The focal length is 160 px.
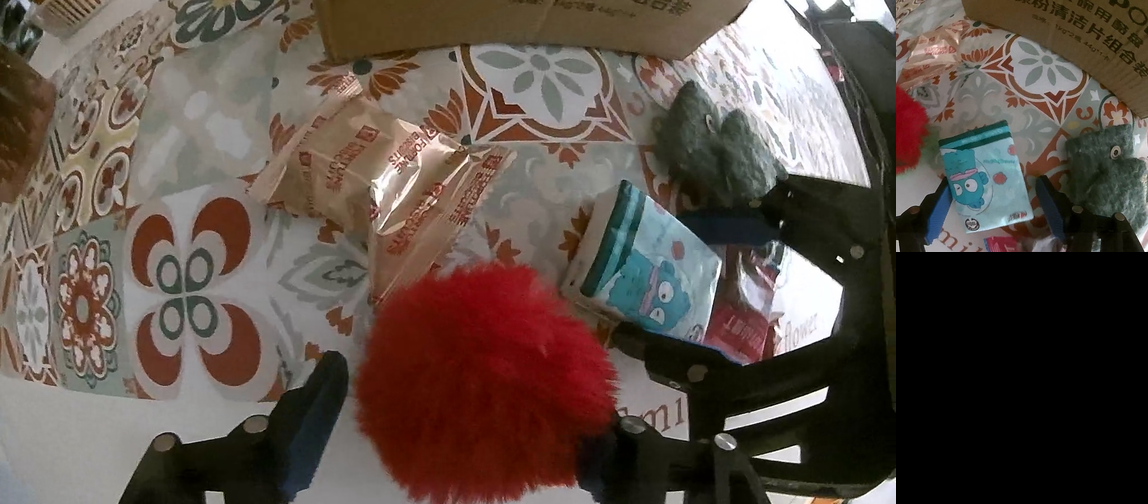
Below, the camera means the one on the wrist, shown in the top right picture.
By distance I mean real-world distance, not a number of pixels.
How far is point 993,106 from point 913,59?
82mm

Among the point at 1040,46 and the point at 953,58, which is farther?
the point at 1040,46

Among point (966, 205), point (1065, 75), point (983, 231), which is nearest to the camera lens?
point (966, 205)

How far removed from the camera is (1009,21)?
128mm

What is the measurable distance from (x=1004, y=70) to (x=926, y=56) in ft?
0.232

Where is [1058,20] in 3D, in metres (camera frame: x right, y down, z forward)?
(0.032, -0.082, 0.099)

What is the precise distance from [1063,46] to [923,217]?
162 mm

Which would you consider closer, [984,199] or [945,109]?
[984,199]

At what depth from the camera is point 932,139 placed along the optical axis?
121mm

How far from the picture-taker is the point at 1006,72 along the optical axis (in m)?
0.138

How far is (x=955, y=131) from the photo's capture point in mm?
124

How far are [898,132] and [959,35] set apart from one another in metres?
0.117

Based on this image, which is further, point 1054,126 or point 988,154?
point 1054,126

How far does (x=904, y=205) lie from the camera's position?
0.106 meters

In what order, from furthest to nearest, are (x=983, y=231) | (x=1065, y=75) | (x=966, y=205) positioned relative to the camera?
(x=1065, y=75) > (x=983, y=231) > (x=966, y=205)

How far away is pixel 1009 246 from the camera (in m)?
0.091

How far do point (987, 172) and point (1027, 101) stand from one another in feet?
0.229

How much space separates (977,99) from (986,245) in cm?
12.3

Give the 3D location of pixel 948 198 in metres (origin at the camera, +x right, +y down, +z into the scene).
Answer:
(-0.049, 0.050, 0.091)

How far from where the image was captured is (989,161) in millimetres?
95

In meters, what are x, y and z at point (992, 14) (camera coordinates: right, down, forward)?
(-0.023, -0.113, 0.126)

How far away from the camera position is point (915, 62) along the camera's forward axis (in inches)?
3.94

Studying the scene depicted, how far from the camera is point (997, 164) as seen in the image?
9.5 centimetres
